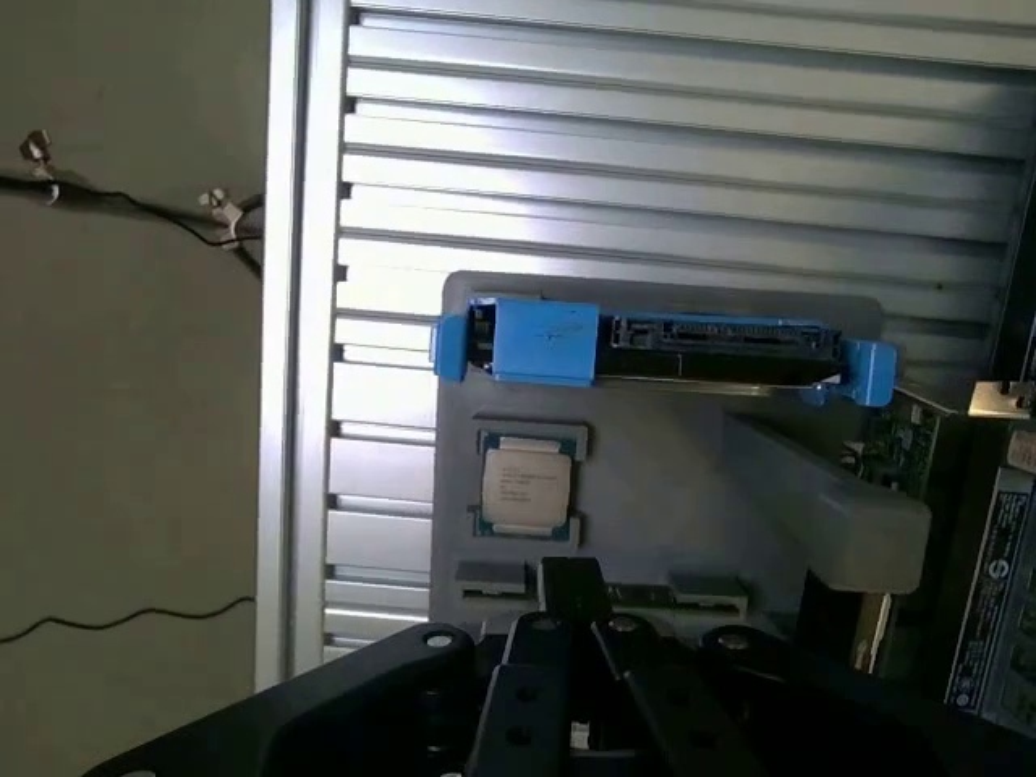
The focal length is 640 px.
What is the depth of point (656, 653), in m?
0.101
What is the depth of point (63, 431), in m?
1.186
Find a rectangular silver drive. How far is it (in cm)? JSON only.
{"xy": [666, 343], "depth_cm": 16.4}
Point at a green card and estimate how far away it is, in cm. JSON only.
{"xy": [900, 452], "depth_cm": 25.4}
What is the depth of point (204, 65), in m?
1.067
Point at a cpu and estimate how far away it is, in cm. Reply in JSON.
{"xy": [526, 486], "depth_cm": 30.7}
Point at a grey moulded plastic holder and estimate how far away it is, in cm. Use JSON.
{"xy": [679, 470], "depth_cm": 31.9}
